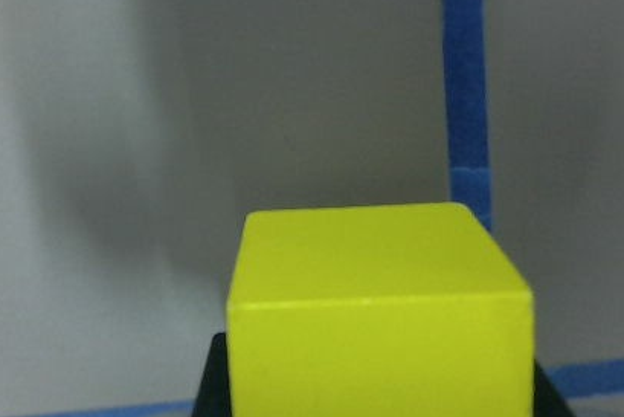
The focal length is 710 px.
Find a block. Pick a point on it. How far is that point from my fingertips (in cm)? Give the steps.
Where the fingertips would meet: at (367, 371), depth ≈ 16.0 cm
Block: at (380, 344), depth ≈ 11.3 cm
Forward = object depth − fingertip depth = 11.3 − 16.0 = -4.7 cm
Right of the fingertips ≈ -0.2 cm
Down from the fingertips ≈ -2.1 cm
Straight-line distance = √(forward² + right² + down²) = √((-4.7)² + (-0.2)² + (-2.1)²) = 5.2 cm
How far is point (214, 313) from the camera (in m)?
0.180
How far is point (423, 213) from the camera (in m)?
0.151
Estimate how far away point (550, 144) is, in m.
0.175
